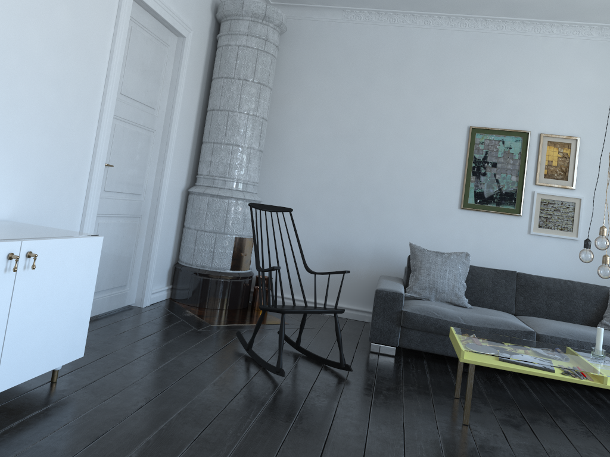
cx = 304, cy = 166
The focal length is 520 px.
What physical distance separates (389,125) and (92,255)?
3377 millimetres

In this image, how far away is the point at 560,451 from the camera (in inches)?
102

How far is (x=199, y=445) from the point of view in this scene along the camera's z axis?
2.14 metres

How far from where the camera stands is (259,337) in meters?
3.97

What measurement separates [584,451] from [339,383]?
1319mm

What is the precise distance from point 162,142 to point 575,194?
150 inches

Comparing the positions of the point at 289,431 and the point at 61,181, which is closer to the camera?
the point at 289,431

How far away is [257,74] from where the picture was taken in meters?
5.00

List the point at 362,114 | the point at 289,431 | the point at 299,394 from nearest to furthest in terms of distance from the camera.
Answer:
1. the point at 289,431
2. the point at 299,394
3. the point at 362,114

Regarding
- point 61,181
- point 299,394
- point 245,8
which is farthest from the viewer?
point 245,8

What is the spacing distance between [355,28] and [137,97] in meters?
2.45

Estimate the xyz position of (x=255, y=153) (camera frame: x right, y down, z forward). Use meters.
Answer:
(-0.47, -0.12, 5.04)

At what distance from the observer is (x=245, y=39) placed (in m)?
4.98

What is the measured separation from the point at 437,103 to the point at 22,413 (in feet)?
14.0

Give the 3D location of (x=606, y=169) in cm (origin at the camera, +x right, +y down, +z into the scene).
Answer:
(280, 3, 489)

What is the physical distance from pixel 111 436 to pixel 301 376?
1327mm

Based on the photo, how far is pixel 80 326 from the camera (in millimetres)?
2599

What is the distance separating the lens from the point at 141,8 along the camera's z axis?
396 centimetres

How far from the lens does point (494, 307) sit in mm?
4515

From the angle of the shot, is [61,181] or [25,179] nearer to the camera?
[25,179]

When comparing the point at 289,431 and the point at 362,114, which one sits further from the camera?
the point at 362,114

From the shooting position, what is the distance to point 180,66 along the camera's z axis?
458 cm

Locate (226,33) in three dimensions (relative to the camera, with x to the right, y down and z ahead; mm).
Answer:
(-757, -1272, 5033)
